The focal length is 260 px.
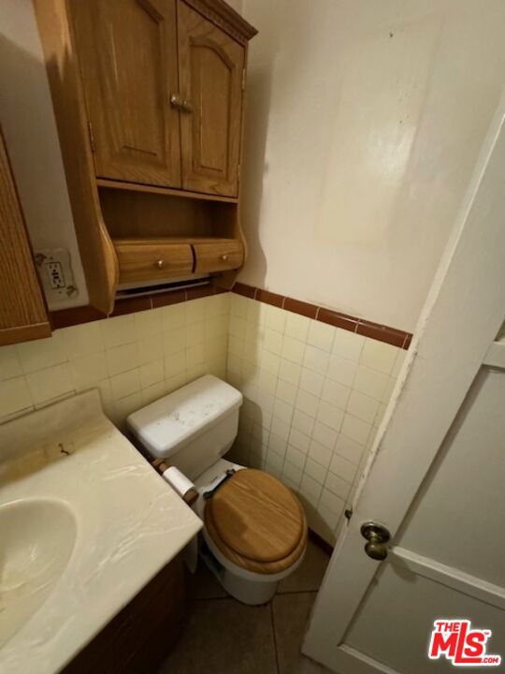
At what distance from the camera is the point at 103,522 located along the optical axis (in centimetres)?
65

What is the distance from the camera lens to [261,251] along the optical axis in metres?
1.11

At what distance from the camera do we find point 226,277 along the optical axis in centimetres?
111

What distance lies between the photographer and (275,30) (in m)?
0.86

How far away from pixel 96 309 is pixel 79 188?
1.12ft

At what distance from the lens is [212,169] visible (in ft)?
2.68

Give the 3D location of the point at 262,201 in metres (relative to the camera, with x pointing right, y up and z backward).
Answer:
(0.04, 0.54, -1.04)

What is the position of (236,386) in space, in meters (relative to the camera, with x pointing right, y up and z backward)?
(-0.09, -0.27, -1.44)

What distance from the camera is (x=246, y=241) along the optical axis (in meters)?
1.09

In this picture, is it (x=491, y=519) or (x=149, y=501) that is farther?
(x=149, y=501)

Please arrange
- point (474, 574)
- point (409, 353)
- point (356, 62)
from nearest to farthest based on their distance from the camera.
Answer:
point (409, 353) < point (474, 574) < point (356, 62)

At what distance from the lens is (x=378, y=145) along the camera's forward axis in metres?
0.76

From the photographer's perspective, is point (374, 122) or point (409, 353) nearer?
point (409, 353)

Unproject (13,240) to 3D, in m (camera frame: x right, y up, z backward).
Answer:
(-0.46, 0.18, -0.49)

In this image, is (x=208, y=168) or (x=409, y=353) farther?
(x=208, y=168)

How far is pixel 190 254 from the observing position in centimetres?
82

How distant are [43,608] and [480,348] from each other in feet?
3.09

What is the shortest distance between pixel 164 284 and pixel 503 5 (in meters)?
1.12

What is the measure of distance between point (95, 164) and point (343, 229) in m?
0.73

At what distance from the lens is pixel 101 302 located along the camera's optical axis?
760mm

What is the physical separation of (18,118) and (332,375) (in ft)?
3.89

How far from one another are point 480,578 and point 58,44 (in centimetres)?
149

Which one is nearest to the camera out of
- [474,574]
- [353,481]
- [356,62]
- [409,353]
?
[409,353]
